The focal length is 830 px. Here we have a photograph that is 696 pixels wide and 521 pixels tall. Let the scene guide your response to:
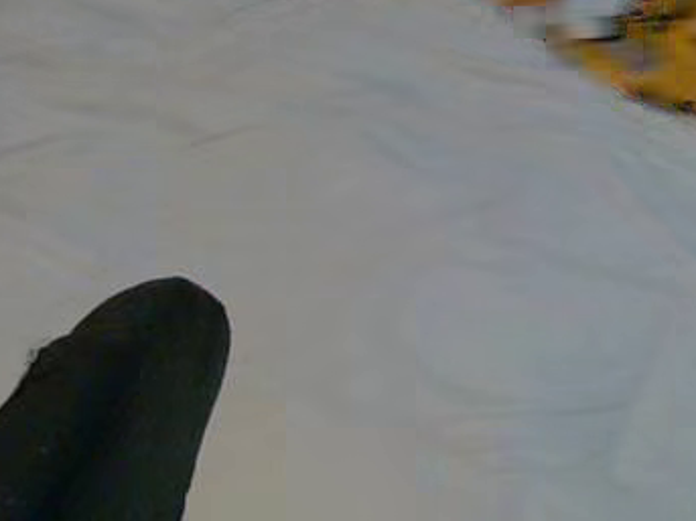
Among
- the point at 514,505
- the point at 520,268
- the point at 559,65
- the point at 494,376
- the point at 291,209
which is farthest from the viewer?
the point at 559,65

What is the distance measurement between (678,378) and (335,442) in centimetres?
13.5

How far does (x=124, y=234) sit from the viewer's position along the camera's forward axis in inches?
16.39

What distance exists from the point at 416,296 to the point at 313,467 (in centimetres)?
9.3

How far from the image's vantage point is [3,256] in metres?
0.41

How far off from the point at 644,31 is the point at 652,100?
60 mm

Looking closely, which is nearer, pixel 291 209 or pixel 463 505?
pixel 463 505

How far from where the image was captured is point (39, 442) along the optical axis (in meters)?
0.07

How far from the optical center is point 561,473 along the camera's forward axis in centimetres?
28.9

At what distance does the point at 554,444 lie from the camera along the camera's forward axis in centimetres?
29.7

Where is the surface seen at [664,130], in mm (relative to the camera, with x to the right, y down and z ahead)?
(170, -70, 432)

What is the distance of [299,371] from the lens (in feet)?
1.11

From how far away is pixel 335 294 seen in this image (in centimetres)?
36.8

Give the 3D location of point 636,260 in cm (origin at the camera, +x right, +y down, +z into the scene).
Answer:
(12.9, 0.0, 36.1)

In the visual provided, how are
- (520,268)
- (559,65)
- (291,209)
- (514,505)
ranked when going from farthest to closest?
(559,65)
(291,209)
(520,268)
(514,505)

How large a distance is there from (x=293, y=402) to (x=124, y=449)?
25.5cm

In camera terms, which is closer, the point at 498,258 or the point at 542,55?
the point at 498,258

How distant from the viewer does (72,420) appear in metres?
0.07

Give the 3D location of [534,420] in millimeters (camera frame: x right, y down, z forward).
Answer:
(70, 60, 306)

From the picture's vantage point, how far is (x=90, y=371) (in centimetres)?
7.9

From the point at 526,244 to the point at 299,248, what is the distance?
10.6cm

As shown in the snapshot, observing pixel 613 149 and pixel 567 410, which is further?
pixel 613 149
